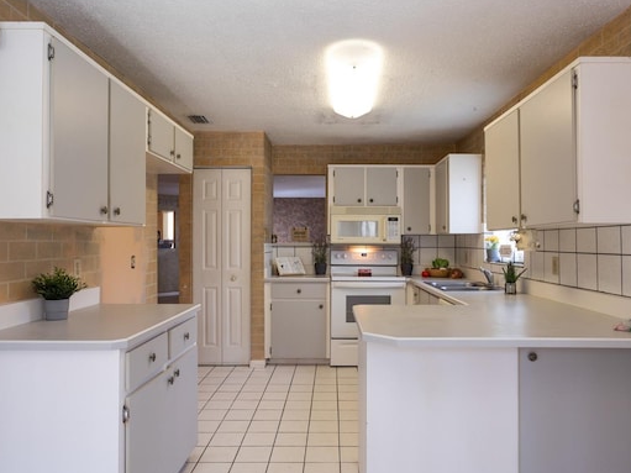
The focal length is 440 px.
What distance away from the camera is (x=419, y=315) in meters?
2.13

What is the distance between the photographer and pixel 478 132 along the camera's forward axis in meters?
4.09

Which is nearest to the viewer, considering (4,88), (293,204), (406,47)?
(4,88)

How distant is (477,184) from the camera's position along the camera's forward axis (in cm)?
399

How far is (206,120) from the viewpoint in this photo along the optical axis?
13.0ft

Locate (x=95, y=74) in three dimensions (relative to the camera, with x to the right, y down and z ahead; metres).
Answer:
(-1.00, -0.74, 2.02)

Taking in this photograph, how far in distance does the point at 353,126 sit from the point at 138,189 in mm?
2254

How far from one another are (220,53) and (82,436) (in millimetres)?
2031

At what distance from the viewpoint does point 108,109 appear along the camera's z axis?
2138 millimetres

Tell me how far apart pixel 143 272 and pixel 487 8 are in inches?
112

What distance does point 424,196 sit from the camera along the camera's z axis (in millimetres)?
4559

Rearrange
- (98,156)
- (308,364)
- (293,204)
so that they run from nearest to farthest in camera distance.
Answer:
1. (98,156)
2. (308,364)
3. (293,204)

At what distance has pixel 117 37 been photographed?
2.38 meters

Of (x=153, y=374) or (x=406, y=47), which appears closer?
(x=153, y=374)

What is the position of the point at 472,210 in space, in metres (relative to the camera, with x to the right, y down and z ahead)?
(1.47, -0.24, 4.00)

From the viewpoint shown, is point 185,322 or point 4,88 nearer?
point 4,88

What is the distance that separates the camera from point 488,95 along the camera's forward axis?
10.5ft

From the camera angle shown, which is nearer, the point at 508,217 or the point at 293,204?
the point at 508,217

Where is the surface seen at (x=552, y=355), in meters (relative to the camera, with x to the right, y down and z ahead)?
(0.99, 0.49, 1.78)

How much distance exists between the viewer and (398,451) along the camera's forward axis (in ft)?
6.12

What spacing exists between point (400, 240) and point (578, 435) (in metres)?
2.93

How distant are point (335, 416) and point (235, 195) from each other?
2357 millimetres

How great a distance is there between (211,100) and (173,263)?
20.2ft
